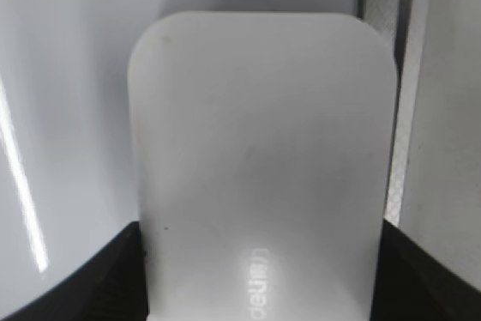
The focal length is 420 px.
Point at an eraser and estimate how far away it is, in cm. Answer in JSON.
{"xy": [260, 141], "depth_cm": 9.8}
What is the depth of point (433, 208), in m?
0.148
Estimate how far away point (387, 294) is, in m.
0.100
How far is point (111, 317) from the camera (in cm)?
8.6
